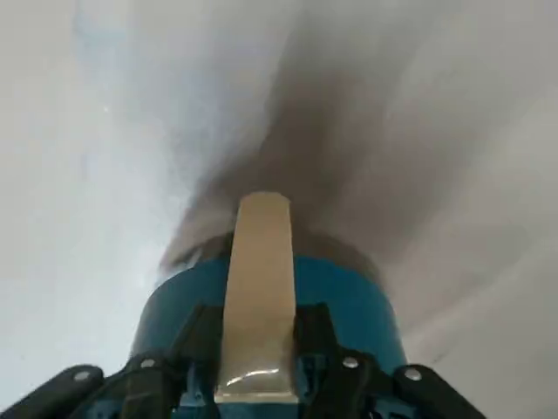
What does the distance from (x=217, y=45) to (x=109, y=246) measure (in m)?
0.182

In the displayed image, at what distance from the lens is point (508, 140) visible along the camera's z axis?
21.8cm

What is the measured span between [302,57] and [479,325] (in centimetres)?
33.0

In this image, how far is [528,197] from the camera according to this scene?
0.247 metres

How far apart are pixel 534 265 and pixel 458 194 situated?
12.3 centimetres

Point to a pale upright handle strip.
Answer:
[255,296]

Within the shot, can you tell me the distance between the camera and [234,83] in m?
0.193

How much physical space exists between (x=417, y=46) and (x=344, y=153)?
72mm

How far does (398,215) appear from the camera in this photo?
25.6 centimetres

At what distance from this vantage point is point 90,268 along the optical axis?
28.7cm

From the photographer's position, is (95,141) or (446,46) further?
(95,141)

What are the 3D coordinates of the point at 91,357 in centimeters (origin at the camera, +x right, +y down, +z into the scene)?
(-21.6, 16.4, 37.9)

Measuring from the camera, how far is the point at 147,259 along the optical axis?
282 millimetres

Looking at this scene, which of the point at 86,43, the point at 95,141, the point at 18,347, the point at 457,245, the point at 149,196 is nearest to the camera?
the point at 86,43

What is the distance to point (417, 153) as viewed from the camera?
0.223 meters

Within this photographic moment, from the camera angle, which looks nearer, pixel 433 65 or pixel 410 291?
pixel 433 65

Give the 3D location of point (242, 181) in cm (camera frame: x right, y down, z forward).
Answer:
(-2.7, -2.2, 23.4)

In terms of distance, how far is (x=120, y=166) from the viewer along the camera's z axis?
22.5 cm
